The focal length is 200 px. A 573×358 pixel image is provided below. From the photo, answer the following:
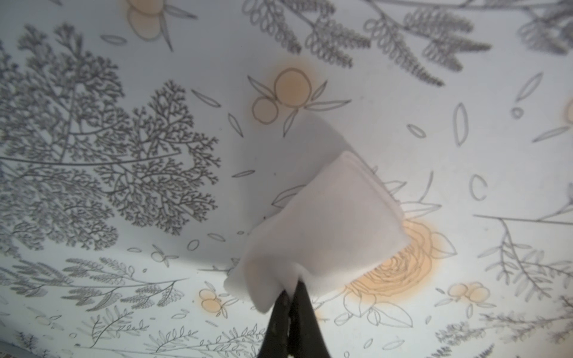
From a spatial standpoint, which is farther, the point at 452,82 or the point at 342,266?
the point at 342,266

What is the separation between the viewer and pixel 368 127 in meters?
0.07

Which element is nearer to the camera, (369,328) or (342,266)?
(342,266)

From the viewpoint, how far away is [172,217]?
0.09 m

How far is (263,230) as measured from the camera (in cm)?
8.4

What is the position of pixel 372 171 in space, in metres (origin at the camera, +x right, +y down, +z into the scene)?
(0.030, -0.002, 0.074)

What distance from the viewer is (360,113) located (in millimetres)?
66

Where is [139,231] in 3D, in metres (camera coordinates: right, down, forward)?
(-0.067, 0.023, 0.090)

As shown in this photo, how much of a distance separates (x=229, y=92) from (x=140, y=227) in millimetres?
70

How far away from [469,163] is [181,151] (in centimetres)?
10.4

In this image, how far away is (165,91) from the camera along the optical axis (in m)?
0.07

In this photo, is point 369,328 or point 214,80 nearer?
point 214,80

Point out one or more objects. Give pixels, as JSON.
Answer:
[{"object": "cloth", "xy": [325, 223]}]

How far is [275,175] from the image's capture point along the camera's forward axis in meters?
0.08

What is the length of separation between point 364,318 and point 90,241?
0.455 ft

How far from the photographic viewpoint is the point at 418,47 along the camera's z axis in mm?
59

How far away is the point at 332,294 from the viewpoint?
98 mm

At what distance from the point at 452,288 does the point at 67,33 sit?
172 millimetres
